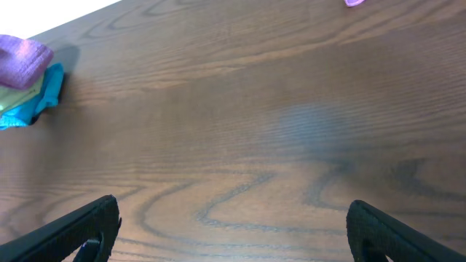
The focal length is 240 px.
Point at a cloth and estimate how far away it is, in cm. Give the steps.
Position in the image: (26, 57)
Edge pixels: (17, 89), (27, 39)
Apparent span = √((27 − 17)² + (89 − 39)²) = 51 px
Actual span ≈ 10.8 cm
Depth = focal length × actual span ÷ apparent span = 240 × 10.8 ÷ 51 = 50.8 cm
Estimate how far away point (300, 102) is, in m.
0.32
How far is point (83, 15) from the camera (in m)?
0.68
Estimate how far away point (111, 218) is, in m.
0.09
